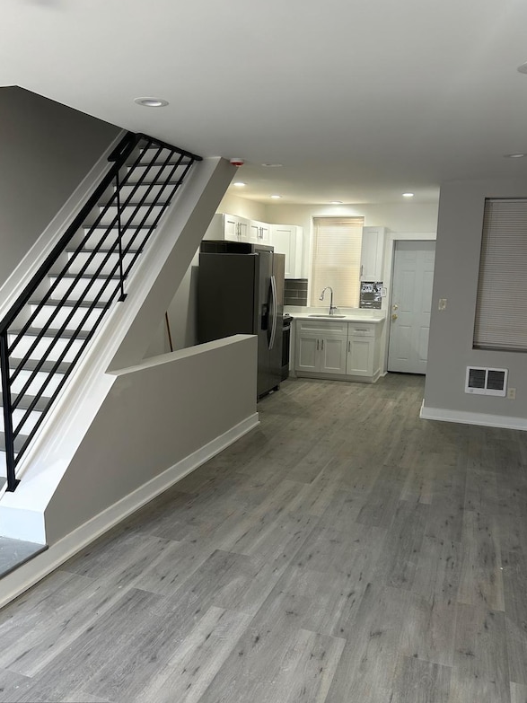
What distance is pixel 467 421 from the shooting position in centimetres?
546

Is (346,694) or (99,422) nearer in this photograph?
(346,694)

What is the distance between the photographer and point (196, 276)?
6058mm

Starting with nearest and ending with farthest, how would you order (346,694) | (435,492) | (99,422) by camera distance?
1. (346,694)
2. (99,422)
3. (435,492)

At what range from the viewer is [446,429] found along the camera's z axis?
17.1ft

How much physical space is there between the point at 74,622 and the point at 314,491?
1835mm

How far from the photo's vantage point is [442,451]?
458 centimetres

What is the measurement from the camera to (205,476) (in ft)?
12.8

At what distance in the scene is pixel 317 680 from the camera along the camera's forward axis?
6.49 feet

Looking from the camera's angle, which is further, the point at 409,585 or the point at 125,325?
the point at 125,325

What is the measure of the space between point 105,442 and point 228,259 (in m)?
3.26

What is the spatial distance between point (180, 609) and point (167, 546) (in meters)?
0.56

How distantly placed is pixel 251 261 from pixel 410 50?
3772 millimetres

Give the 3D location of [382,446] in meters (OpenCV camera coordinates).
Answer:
(1.03, 0.82, 4.68)

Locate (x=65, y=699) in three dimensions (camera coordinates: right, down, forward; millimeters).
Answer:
(-682, 1198, 1863)

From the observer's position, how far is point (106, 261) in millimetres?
3635

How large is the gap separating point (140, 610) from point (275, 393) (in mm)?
4314

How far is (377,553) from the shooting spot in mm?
2901

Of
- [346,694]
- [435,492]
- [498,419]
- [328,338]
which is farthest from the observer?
[328,338]

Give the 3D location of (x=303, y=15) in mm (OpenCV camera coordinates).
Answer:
(138, -1145, 1875)

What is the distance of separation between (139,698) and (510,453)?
3692 mm

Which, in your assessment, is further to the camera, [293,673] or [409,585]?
[409,585]

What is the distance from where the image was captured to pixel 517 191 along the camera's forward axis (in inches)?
197
